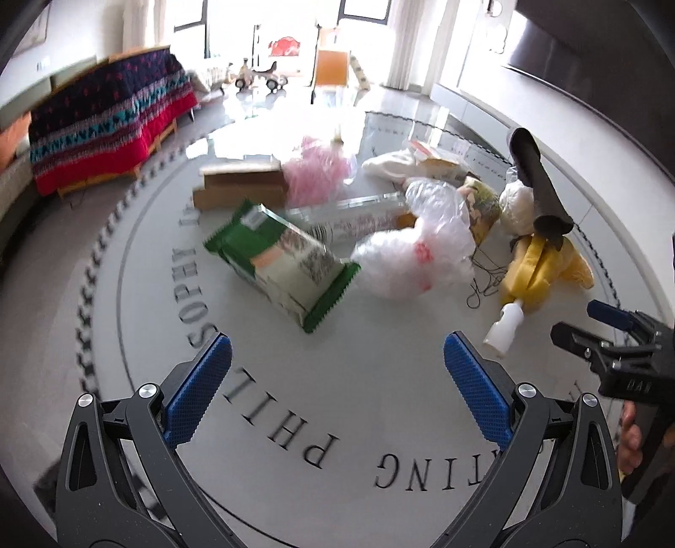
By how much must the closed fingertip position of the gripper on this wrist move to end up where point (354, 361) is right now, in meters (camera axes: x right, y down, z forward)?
(0.011, 0.027, 0.037)

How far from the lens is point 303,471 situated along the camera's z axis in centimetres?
11.6

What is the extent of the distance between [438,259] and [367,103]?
7.911 feet

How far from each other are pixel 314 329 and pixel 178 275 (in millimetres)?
126

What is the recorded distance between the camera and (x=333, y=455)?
0.410 feet

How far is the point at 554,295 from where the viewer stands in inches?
9.10

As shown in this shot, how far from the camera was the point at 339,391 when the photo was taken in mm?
153

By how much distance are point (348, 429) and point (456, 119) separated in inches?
103.39

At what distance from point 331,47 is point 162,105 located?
1825 millimetres

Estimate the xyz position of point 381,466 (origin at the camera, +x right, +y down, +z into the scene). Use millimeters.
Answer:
(26, 118, 122)

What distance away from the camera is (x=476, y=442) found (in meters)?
0.133

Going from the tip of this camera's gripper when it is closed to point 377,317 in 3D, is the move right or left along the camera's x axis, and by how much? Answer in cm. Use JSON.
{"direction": "right", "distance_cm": 2.9}

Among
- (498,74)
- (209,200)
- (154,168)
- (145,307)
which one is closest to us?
(145,307)

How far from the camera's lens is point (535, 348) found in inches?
7.26

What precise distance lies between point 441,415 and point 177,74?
6.226ft

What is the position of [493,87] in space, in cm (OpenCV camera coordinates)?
(130.1, -153.0, 148.6)

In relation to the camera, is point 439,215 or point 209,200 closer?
point 439,215

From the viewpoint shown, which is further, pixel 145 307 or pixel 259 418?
pixel 145 307

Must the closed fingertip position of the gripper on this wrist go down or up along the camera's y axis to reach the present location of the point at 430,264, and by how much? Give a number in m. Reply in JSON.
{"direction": "up", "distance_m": 0.038}

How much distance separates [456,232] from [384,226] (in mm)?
79

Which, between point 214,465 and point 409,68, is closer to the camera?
point 214,465

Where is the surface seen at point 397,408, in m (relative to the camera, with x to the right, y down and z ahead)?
(0.038, 0.090, 0.148)

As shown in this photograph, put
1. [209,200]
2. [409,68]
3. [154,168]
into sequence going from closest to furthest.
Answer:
[209,200], [154,168], [409,68]

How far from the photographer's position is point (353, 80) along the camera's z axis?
97.19 inches

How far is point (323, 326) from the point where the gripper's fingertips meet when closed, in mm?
52

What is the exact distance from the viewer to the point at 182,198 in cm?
25.5

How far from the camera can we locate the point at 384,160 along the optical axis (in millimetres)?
307
